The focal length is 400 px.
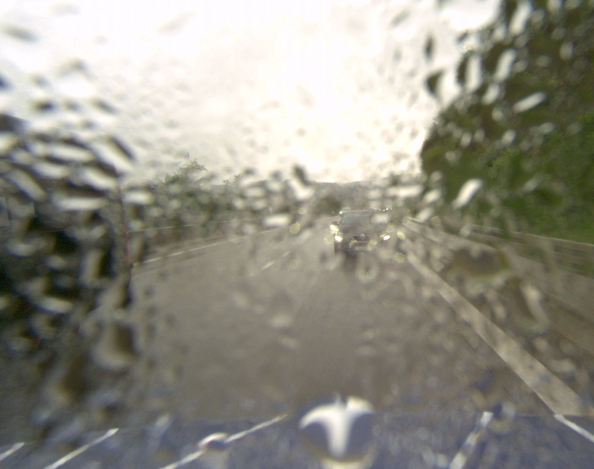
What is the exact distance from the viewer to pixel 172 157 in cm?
3973

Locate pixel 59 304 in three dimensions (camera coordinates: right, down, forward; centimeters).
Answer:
(-271, 81, 524)

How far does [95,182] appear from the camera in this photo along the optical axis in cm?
574

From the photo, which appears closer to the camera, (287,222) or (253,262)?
(253,262)

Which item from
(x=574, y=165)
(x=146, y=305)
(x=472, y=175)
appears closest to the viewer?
(x=146, y=305)

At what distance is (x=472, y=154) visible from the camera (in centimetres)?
3017

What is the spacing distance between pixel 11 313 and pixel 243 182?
57.0 metres

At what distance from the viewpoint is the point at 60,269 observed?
15.9ft

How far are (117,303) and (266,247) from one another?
1188 centimetres

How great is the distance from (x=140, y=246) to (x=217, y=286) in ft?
25.1

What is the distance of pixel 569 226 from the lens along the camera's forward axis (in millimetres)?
10089

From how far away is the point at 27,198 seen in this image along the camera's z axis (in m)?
4.62

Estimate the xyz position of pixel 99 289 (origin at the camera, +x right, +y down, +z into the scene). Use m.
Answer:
(-2.43, 0.68, 5.60)

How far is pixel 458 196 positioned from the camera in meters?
21.9

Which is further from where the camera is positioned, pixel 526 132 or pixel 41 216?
pixel 526 132

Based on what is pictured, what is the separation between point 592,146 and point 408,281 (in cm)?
809

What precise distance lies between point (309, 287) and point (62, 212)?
468cm

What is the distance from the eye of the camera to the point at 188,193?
37413 millimetres

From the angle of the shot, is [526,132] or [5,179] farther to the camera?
[526,132]

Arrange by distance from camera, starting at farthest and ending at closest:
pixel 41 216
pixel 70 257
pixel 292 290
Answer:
pixel 292 290 > pixel 70 257 > pixel 41 216

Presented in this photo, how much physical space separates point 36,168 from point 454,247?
10053 millimetres

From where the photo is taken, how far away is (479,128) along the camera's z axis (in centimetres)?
2787

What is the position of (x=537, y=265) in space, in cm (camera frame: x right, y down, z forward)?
(419, 54, 638)
